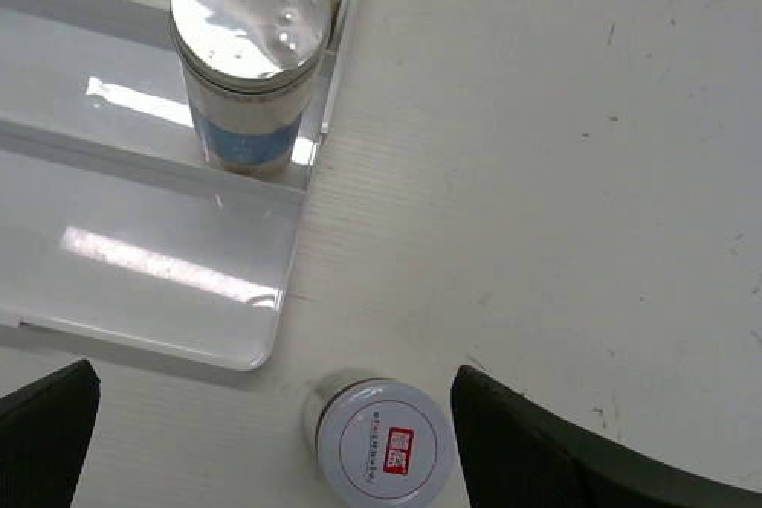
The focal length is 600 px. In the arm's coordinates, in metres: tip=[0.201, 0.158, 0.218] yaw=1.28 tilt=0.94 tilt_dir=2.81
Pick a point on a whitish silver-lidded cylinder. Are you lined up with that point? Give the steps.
Whitish silver-lidded cylinder: pixel (252, 5)
Going straight down, the gripper lands at: (269, 358)
Gap right in the image ≈ -0.007 m
Gap up in the image ≈ 0.126 m
Image right, in the arm's axes = (cos(yaw), sin(yaw)) = (cos(1.28), sin(1.28)) = (0.287, 0.958)
Image up, in the arm's axes = (-sin(yaw), cos(yaw)) = (-0.958, 0.287)
Move = gap right × image right + gap up × image up = -0.007 × (0.287, 0.958) + 0.126 × (-0.958, 0.287) = (-0.123, 0.029) m
Goal = tip + move = (0.201, 0.158) + (-0.123, 0.029) = (0.078, 0.187) m
Distance to move = √((-0.123)² + 0.029²) = 0.126 m
Lined up (within 0.02 m)? 0.126 ≥ 0.02, so no
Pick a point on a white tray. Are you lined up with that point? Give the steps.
White tray: pixel (11, 174)
Going straight down, the gripper lands at: (269, 358)
Gap right in the image ≈ -0.151 m
Gap up in the image ≈ 0.105 m
Image right, in the arm's axes = (cos(yaw), sin(yaw)) = (cos(1.28), sin(1.28)) = (0.287, 0.958)
Image up, in the arm's axes = (-sin(yaw), cos(yaw)) = (-0.958, 0.287)
Move = gap right × image right + gap up × image up = -0.151 × (0.287, 0.958) + 0.105 × (-0.958, 0.287) = (-0.144, -0.115) m
Goal = tip + move = (0.201, 0.158) + (-0.144, -0.115) = (0.057, 0.043) m
Distance to move = √((-0.144)² + (-0.115)²) = 0.184 m
Lined up (within 0.02 m)? 0.184 ≥ 0.02, so no
